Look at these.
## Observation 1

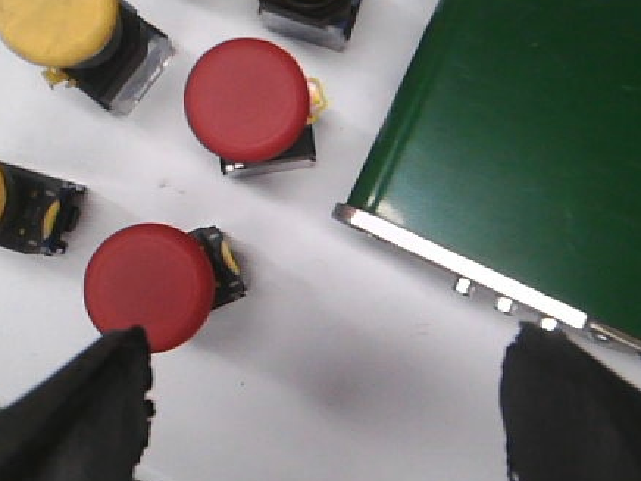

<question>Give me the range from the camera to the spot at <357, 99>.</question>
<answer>The camera is 289 mm from the spot at <357, 99>.</answer>
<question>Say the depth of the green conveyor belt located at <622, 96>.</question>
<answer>217 mm or so.</answer>
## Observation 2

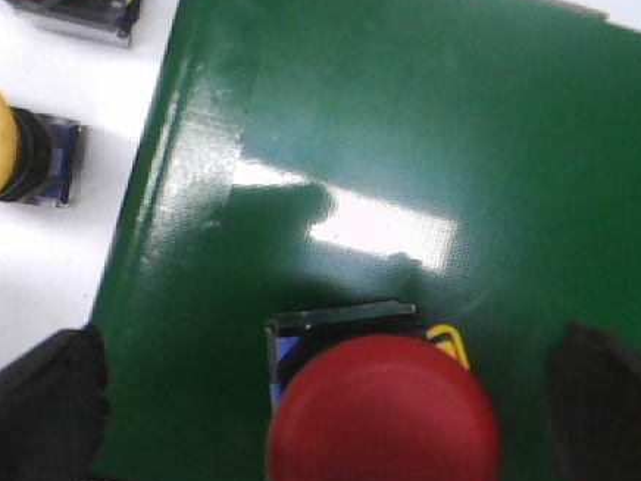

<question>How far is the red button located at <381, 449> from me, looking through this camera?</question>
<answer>The red button located at <381, 449> sits about 126 mm away.</answer>
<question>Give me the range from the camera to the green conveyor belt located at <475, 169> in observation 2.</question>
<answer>It's roughly 191 mm from the lens.</answer>
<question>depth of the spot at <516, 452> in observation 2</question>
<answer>Approximately 195 mm.</answer>
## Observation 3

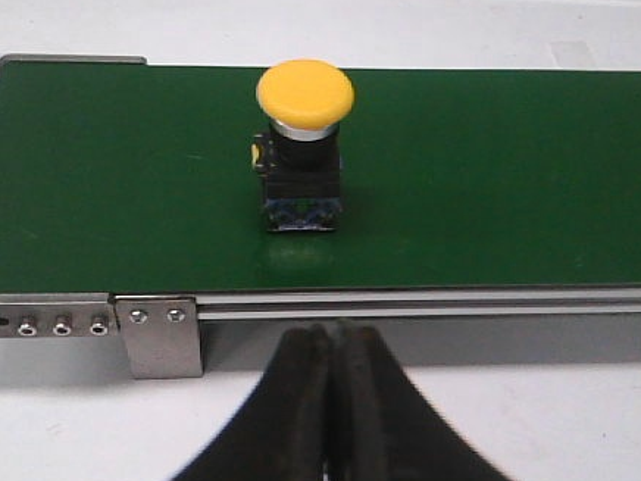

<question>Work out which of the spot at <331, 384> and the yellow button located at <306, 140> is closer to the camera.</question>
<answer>That would be the spot at <331, 384>.</answer>
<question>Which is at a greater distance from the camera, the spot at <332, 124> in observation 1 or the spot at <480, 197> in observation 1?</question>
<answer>The spot at <332, 124> in observation 1, by depth.</answer>
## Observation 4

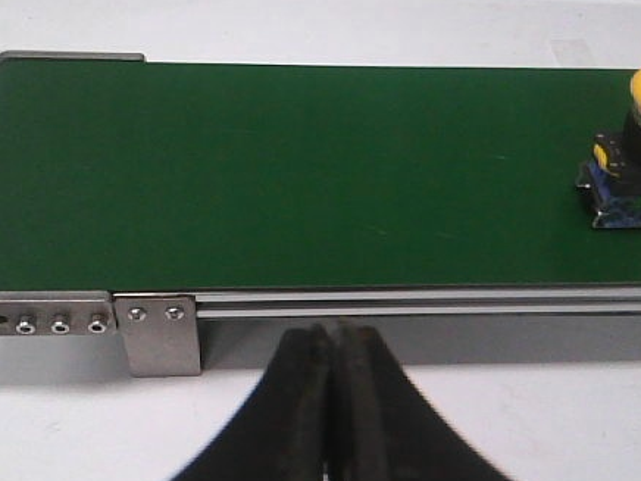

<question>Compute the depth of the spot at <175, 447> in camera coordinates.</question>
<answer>Somewhere near 338 mm.</answer>
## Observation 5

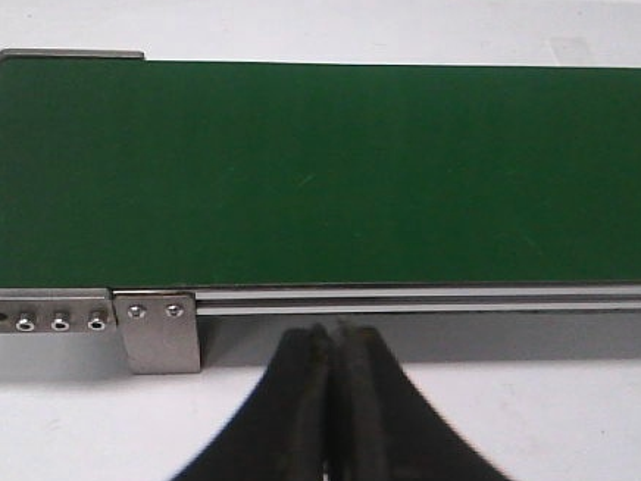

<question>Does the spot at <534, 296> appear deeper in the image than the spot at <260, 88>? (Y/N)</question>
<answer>N</answer>
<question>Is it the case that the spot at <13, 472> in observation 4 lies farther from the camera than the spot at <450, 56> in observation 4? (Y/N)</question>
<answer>N</answer>
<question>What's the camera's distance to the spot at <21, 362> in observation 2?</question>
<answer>Estimated at 98 mm.</answer>
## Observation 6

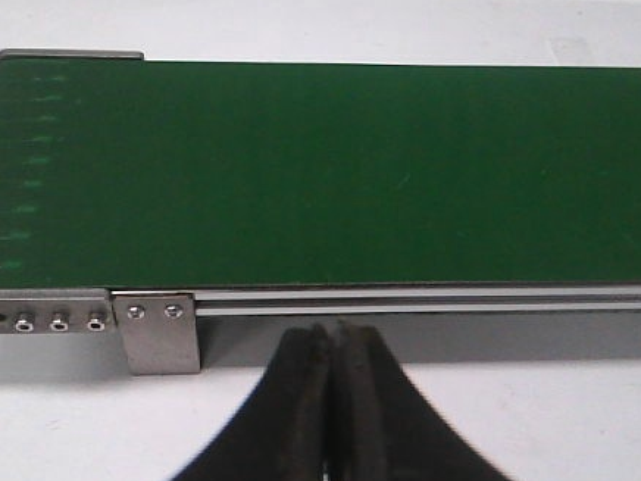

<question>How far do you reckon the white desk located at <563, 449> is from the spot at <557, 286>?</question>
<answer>The distance is about 85 mm.</answer>
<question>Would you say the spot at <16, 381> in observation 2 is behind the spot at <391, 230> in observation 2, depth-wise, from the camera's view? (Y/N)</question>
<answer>N</answer>
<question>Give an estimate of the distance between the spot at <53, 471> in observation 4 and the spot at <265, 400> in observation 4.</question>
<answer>Estimated: 271 mm.</answer>
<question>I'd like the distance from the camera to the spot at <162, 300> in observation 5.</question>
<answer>309 mm, roughly.</answer>
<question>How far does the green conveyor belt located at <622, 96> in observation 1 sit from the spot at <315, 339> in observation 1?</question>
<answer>They're about 143 mm apart.</answer>
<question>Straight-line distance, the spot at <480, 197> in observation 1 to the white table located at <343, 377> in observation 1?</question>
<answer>Just about 104 mm.</answer>
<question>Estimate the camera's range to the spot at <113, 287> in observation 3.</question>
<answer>306 mm.</answer>
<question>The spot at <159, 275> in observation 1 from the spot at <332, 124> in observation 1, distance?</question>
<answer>Straight line: 107 mm.</answer>
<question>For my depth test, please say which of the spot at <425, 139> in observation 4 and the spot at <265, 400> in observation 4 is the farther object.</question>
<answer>My answer is the spot at <425, 139> in observation 4.</answer>
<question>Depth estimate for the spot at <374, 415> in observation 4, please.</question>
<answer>Maybe 87 mm.</answer>
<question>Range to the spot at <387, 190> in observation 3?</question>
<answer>I'd say 350 mm.</answer>
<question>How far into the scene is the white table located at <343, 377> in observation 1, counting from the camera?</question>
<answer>About 286 mm.</answer>
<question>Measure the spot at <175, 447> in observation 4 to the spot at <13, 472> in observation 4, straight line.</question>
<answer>Around 70 mm, point to point.</answer>
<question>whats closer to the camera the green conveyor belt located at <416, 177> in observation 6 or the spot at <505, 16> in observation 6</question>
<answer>Closer: the green conveyor belt located at <416, 177> in observation 6</answer>
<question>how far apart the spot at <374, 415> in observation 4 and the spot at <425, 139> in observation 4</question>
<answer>Roughly 299 mm.</answer>
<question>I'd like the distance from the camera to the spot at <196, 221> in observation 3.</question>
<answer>The depth is 331 mm.</answer>
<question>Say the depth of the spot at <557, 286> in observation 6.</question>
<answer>322 mm.</answer>
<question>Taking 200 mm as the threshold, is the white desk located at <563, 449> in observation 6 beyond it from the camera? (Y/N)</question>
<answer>Y</answer>
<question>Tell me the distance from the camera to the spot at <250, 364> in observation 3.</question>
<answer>Somewhere near 368 mm.</answer>
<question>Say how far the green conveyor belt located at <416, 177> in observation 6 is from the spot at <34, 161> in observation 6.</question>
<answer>184 mm</answer>
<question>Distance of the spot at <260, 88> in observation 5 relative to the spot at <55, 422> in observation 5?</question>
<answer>Just about 195 mm.</answer>
